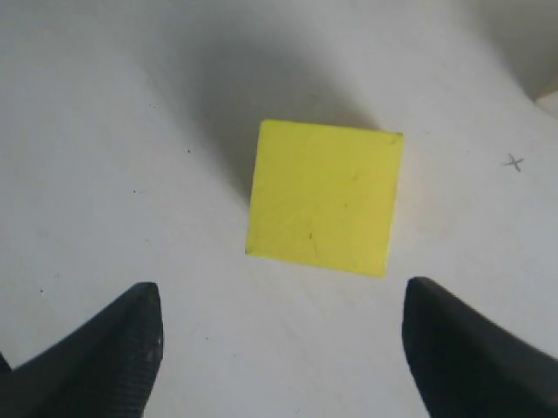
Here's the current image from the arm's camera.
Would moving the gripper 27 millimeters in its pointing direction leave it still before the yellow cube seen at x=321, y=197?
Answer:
Yes
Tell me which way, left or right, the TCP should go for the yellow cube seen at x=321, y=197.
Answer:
Right, that's it.
